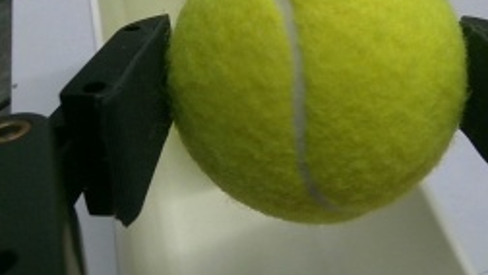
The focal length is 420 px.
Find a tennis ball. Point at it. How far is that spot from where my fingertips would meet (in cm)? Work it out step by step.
Where the fingertips would meet: at (304, 63), depth ≈ 10.8 cm
Tennis ball: at (316, 74), depth ≈ 7.9 cm
Forward = object depth − fingertip depth = 7.9 − 10.8 = -2.9 cm
Right of the fingertips ≈ 0.1 cm
Down from the fingertips ≈ 0.3 cm
Distance = √(forward² + right² + down²) = √((-2.9)² + 0.1² + 0.3²) = 2.9 cm
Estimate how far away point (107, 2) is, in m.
0.197
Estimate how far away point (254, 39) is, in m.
0.081
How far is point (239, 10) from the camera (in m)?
0.083
